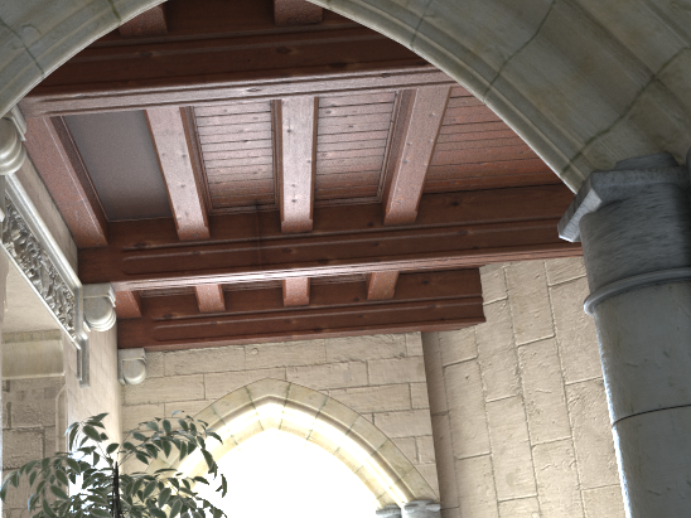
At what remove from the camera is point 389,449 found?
7642mm

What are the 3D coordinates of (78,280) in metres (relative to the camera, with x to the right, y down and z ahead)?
(-1.45, 0.12, 5.98)

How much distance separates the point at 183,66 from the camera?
13.7 ft

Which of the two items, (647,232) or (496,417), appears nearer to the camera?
(647,232)

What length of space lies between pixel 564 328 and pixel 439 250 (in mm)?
1429

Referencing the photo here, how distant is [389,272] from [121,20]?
5025 mm

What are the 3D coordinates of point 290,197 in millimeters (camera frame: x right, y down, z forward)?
(-290, -324, 5882)

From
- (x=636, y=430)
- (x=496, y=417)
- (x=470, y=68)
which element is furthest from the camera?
(x=496, y=417)

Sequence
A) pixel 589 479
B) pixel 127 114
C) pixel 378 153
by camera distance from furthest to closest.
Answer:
pixel 589 479 > pixel 378 153 > pixel 127 114

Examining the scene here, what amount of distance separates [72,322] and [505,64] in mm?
4086

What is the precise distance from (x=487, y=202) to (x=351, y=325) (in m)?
1.68

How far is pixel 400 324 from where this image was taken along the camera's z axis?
7.79 metres

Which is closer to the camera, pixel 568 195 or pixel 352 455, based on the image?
pixel 568 195

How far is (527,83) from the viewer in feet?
7.31

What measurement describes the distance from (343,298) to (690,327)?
19.1ft

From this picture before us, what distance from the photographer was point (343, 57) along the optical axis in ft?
13.8

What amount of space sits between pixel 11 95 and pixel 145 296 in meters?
5.59

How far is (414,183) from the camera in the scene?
5.87m

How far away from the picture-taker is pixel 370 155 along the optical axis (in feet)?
19.4

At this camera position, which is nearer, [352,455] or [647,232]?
[647,232]

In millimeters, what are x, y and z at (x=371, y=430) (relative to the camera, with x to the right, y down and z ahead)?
(176, 1179, 7678)

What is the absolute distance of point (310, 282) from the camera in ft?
25.8

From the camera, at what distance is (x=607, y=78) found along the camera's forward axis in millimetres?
2189
